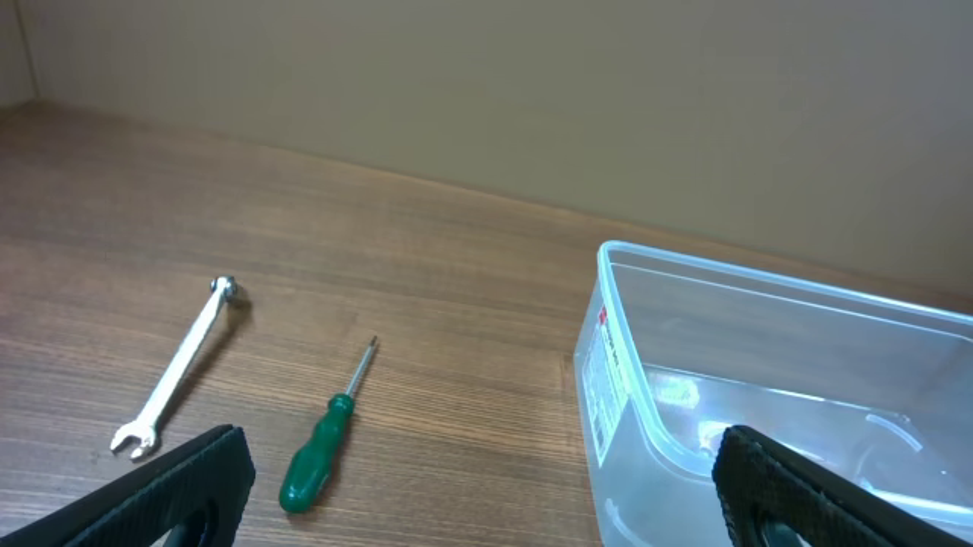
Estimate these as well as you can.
[INFO] forward distance from fingertips along the gripper's axis to the green screwdriver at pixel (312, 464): 11.0 cm
[INFO] gripper centering move for the green screwdriver: Left: 8.8 cm, then down: 12.3 cm
[INFO] end effector lateral offset to the container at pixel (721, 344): Right: 17.9 cm
